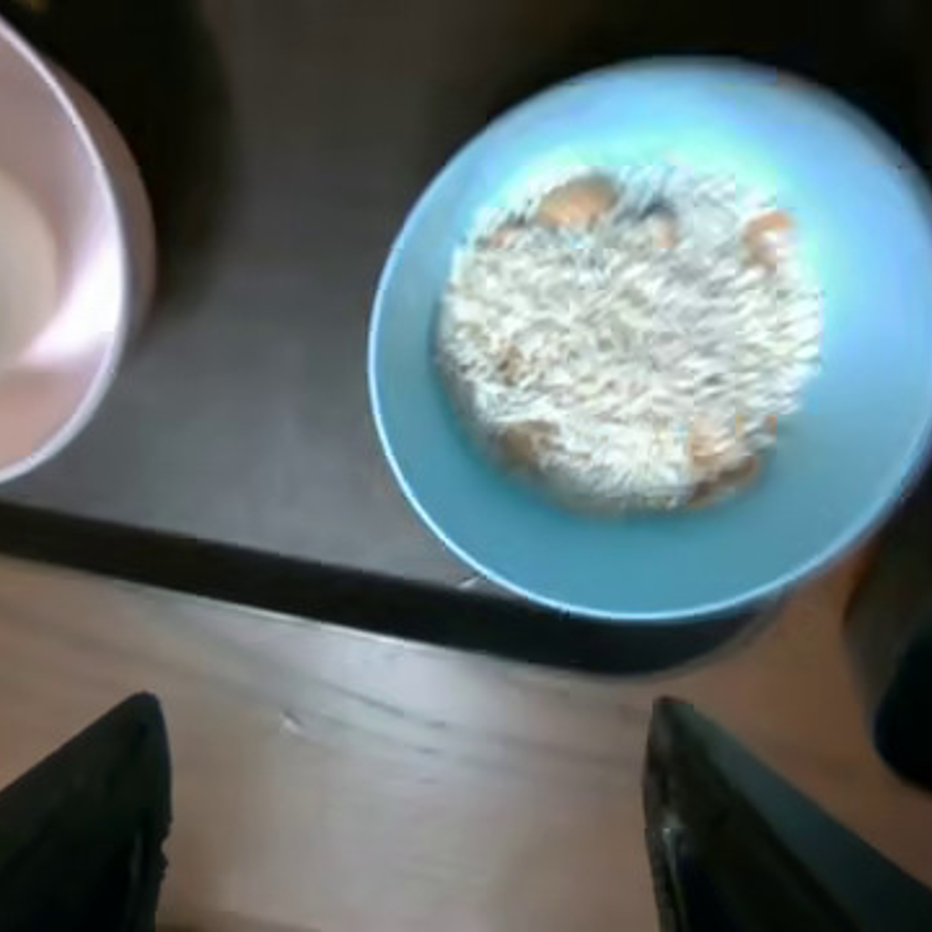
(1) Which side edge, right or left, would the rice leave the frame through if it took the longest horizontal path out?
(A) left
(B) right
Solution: A
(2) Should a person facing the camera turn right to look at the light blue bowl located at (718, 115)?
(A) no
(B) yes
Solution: A
